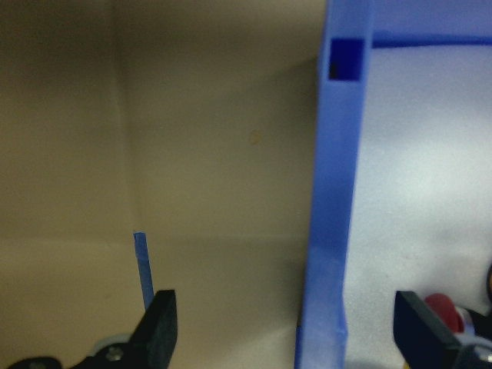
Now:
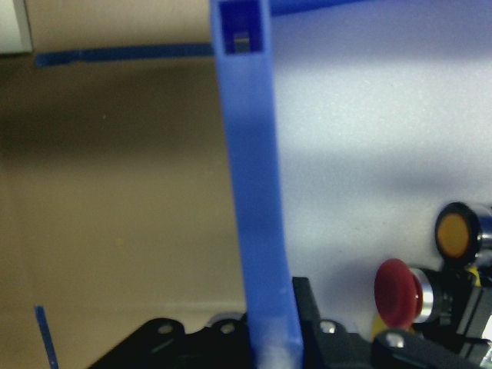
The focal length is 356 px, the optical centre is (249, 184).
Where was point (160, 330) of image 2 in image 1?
on the gripper
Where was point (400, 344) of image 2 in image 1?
on the gripper
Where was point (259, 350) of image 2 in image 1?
moved
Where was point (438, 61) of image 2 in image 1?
out of view
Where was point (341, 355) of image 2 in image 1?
on the gripper
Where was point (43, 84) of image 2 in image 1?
out of view
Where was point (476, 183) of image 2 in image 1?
out of view
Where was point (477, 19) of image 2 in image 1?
out of view
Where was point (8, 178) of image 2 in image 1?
[124, 29]
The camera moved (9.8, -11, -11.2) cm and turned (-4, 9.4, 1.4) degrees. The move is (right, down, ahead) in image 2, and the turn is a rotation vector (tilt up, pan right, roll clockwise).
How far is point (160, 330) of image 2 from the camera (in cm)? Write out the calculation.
Match in image 1: it moves with the camera, so can't triangulate
Depth by eye: about 11.0 cm
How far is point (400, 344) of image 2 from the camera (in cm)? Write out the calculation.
Match in image 1: it moves with the camera, so can't triangulate
Depth by eye: about 10.2 cm
